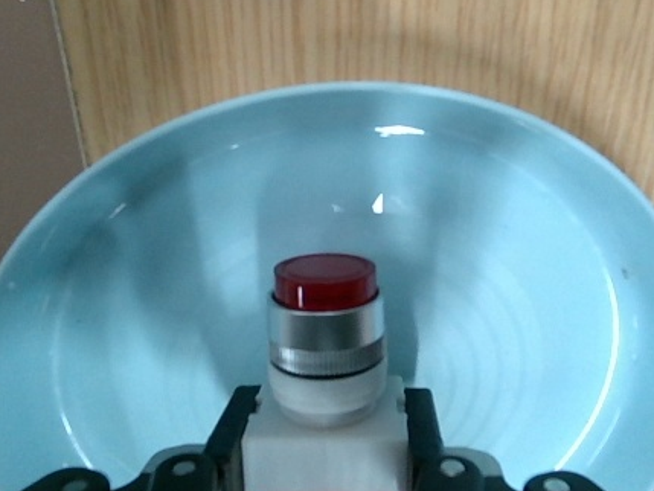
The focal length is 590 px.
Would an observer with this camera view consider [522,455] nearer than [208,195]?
No

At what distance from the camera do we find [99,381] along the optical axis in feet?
0.523

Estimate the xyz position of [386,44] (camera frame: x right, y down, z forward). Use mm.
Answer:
(13, -44, 128)

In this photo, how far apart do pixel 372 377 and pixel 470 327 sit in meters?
0.041

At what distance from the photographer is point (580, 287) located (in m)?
0.151

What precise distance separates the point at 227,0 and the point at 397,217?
63 mm

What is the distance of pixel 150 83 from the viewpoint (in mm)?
130

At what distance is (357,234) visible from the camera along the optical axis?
0.147 m

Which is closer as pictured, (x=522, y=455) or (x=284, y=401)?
(x=284, y=401)

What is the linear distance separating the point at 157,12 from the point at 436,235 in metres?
0.082

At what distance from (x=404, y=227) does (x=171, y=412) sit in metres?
0.083

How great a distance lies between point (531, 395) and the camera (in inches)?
6.68

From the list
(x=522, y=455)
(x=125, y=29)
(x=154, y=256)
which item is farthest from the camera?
(x=522, y=455)

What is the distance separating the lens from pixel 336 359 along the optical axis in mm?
128

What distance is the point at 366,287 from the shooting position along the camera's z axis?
0.130 meters

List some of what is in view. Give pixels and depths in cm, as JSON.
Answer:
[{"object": "red button", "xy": [325, 342], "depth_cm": 12.7}]

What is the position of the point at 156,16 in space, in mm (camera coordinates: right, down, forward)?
(-36, -48, 124)

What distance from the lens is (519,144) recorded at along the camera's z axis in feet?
0.414
